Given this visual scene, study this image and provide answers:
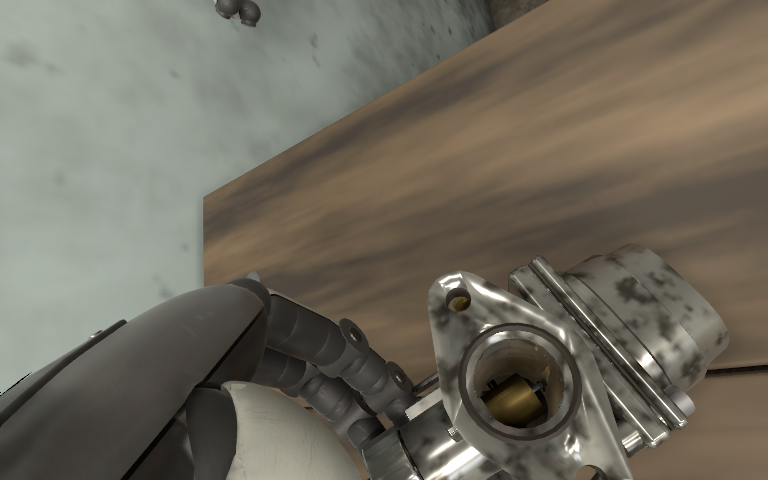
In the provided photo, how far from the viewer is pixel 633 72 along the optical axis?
0.178m

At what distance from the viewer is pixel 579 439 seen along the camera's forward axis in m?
0.100

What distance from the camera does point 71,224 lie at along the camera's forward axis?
0.960 feet

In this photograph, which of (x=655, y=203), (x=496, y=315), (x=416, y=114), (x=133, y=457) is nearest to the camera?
(x=133, y=457)

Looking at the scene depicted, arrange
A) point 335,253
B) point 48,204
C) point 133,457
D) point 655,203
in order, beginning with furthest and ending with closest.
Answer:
1. point 48,204
2. point 335,253
3. point 655,203
4. point 133,457

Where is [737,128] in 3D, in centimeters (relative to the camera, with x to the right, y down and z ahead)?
(11.6, -3.7, 15.5)

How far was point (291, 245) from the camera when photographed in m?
0.285

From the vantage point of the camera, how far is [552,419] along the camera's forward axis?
103mm

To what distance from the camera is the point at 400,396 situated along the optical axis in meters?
0.147

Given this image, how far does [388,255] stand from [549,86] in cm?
10.7

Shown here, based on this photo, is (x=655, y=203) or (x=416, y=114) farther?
(x=416, y=114)

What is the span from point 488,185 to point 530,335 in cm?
10.8

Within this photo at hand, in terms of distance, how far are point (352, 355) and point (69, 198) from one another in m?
0.252

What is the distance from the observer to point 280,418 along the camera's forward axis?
7.5 cm

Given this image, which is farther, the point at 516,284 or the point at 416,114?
the point at 416,114

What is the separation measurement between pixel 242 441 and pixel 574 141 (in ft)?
0.550

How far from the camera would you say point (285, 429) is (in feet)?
0.244

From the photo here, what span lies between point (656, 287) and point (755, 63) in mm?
89

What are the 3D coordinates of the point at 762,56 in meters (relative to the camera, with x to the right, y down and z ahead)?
(0.124, -0.060, 0.153)

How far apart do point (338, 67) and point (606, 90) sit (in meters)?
0.446

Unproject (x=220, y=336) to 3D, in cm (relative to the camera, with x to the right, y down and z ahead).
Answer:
(-3.0, 1.8, 8.6)

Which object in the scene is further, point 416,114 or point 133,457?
point 416,114

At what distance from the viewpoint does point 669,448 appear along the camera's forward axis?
0.152 meters
